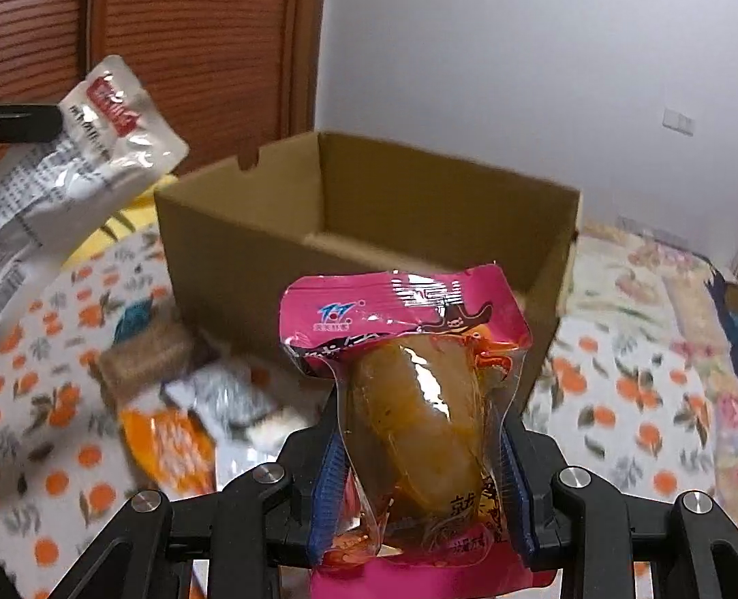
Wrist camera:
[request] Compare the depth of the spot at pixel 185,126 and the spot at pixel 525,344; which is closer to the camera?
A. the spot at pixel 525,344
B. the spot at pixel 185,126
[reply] A
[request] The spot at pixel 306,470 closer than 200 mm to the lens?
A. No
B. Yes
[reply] B
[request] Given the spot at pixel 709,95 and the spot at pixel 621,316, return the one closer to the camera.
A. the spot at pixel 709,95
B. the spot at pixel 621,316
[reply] B
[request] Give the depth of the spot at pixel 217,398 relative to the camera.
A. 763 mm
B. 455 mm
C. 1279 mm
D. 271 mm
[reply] D
